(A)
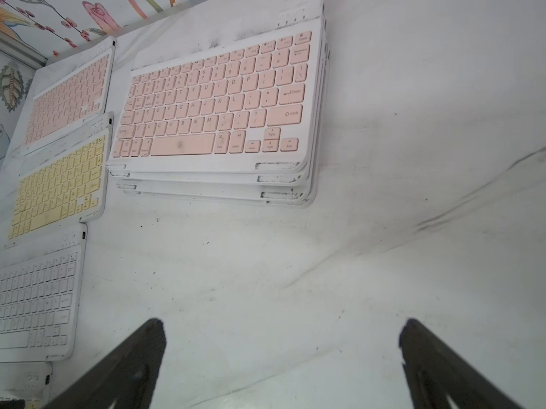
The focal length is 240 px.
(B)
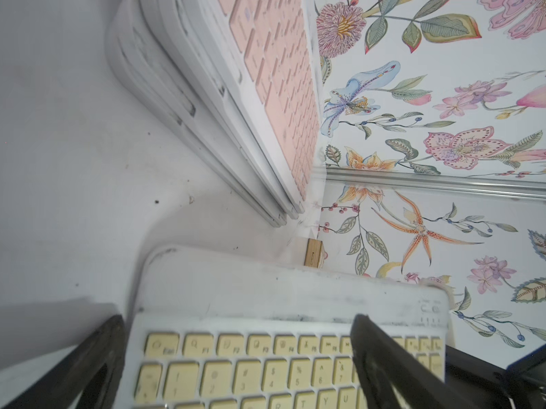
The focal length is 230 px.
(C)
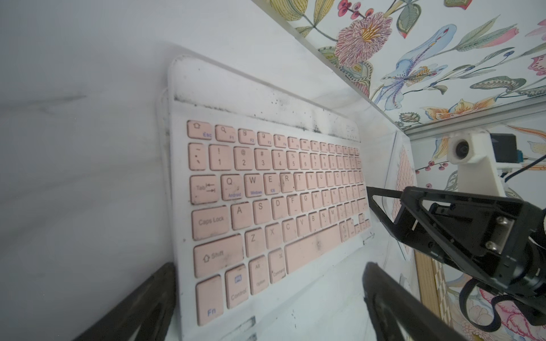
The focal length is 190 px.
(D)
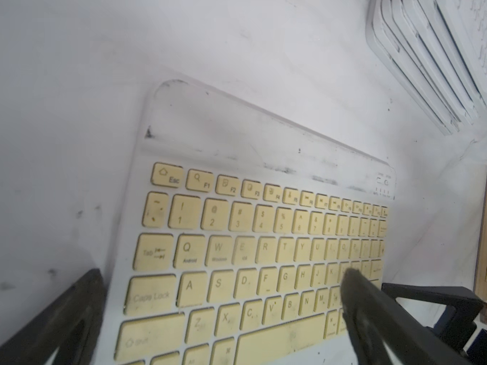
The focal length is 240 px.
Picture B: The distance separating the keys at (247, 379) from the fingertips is 5 cm.
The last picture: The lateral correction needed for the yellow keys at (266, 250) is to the right.
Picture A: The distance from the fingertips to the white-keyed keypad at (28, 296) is 43 cm.
